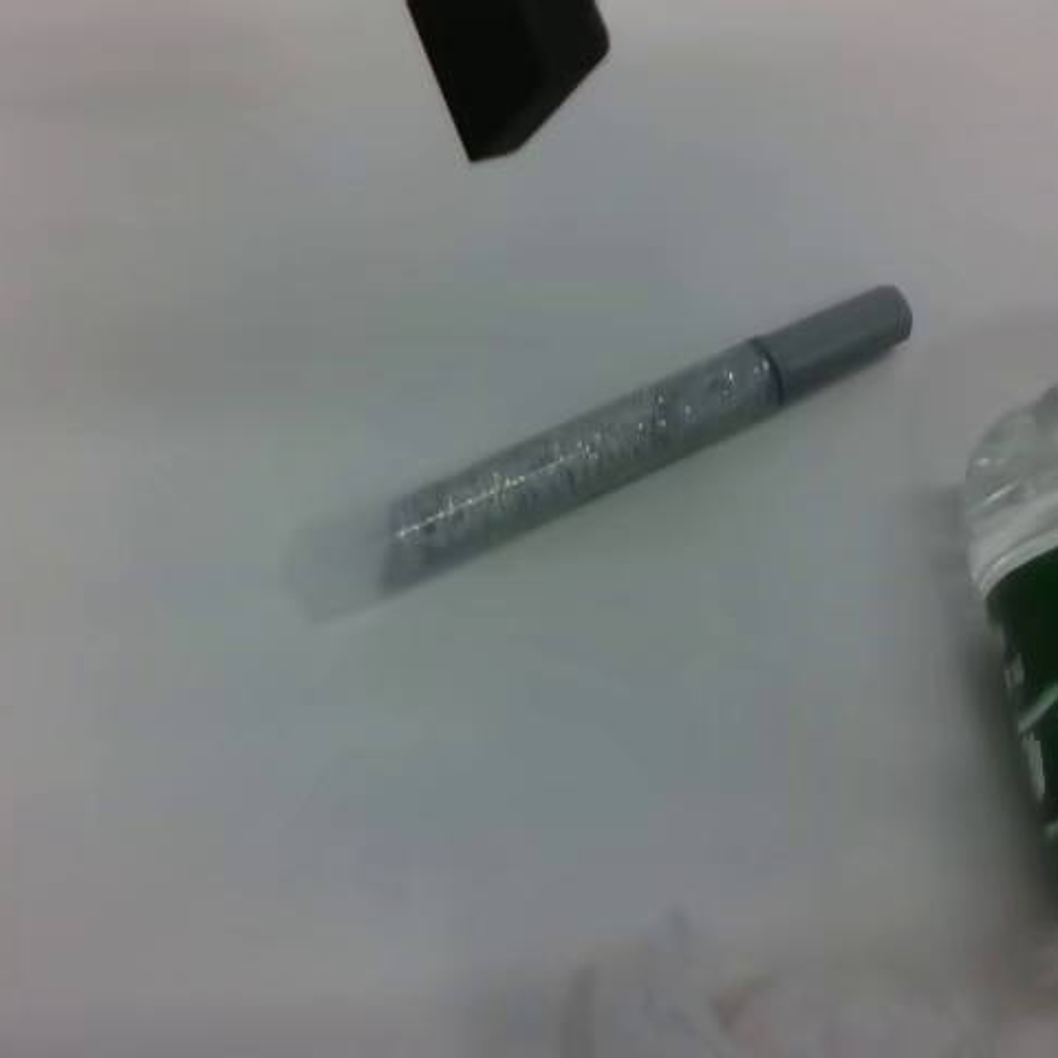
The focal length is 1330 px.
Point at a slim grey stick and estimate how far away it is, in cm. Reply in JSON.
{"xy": [523, 486], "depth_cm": 23.9}
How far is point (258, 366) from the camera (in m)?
0.256
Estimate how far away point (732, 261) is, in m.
0.275
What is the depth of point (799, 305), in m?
0.272
